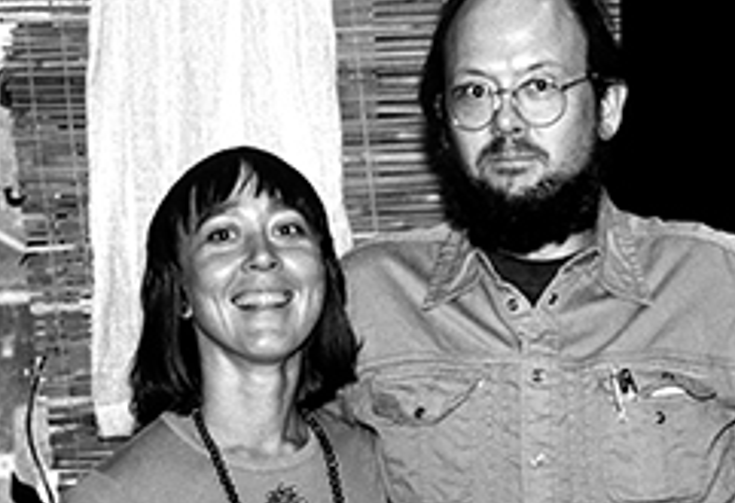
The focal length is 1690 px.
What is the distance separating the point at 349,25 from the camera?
11.0 feet

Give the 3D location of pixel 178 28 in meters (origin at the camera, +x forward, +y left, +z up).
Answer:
(3.12, 0.34, 0.40)

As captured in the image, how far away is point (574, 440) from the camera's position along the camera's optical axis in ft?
6.68

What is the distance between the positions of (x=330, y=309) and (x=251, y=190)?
0.18m

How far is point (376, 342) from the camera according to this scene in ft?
7.06

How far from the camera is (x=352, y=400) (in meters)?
2.15

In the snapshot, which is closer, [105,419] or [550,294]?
[550,294]

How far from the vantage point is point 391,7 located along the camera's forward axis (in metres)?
3.34

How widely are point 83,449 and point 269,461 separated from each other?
1.44 meters

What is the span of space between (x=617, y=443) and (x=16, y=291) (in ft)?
6.13

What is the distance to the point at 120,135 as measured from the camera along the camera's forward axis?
312 centimetres

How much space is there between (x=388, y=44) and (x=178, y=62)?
0.45m

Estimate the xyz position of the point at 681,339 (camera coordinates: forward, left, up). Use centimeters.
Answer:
(207, -39, -11)

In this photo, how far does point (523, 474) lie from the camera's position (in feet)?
6.61

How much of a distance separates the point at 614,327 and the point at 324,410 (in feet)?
1.26

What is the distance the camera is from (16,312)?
358 centimetres

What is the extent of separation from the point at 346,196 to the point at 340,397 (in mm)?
1180

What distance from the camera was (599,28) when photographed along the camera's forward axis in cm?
212

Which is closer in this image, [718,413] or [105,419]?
[718,413]

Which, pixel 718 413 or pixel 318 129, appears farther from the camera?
pixel 318 129

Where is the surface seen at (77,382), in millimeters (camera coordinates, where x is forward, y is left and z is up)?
(3346, 565, -258)
